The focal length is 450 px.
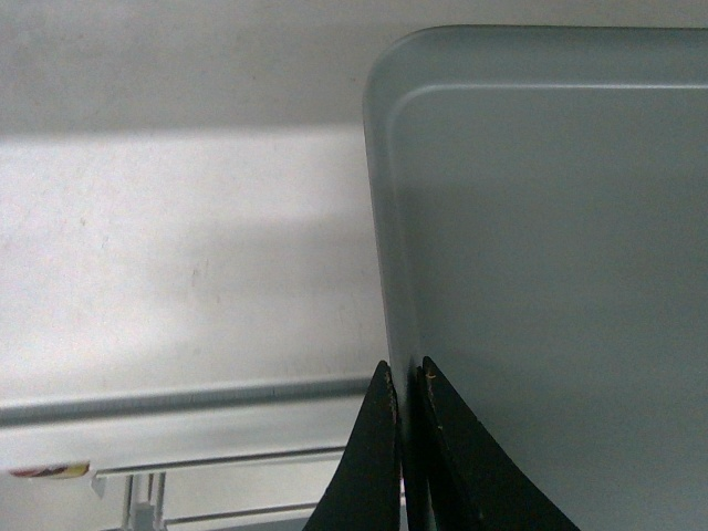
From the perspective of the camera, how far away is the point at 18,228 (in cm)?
19.7

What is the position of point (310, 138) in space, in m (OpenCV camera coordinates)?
(-0.026, -0.067, 0.225)

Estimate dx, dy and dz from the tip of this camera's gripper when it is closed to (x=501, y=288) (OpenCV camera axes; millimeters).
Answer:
(28, -18, 16)

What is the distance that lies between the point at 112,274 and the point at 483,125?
16.1 centimetres

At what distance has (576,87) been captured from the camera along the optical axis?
0.15m

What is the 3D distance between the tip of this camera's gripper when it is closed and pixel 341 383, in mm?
83

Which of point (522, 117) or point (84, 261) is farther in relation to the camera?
point (84, 261)

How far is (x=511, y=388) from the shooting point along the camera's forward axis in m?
0.10

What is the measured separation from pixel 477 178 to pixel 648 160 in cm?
5.9

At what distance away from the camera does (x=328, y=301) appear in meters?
0.19

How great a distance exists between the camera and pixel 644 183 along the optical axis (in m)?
0.14

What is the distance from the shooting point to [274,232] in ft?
0.66

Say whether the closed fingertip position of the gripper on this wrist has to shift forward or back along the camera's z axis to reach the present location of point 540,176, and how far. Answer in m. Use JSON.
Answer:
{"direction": "forward", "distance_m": 0.035}

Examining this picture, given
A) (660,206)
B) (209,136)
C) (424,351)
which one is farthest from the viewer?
(209,136)

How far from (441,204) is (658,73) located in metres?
0.10

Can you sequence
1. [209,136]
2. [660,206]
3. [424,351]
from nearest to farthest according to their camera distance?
[424,351]
[660,206]
[209,136]

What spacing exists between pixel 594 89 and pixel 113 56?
24.4 centimetres

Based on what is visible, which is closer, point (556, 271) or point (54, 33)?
point (556, 271)

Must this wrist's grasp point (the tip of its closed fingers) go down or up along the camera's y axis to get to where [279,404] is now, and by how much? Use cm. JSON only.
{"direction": "down", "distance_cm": 3.0}

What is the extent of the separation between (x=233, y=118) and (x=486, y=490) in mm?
218

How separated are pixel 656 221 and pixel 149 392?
7.40 inches

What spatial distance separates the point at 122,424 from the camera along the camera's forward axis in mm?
171

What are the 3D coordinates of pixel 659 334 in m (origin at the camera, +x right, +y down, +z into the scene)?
(0.077, 0.016, 0.114)

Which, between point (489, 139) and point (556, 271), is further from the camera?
point (489, 139)

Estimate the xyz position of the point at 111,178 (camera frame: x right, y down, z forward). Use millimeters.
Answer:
(-119, -44, 211)

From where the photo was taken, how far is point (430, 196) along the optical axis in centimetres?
13.0

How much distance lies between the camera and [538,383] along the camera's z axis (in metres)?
0.10
